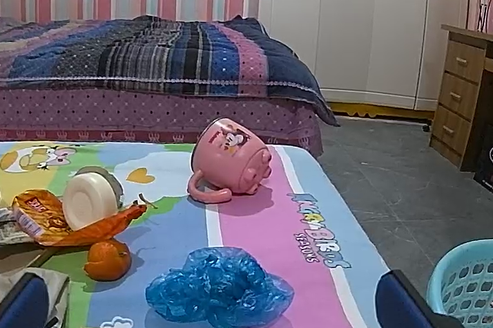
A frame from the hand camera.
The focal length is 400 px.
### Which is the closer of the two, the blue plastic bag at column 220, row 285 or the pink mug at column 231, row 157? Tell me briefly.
That would be the blue plastic bag.

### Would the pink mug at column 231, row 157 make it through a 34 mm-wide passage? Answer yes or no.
no

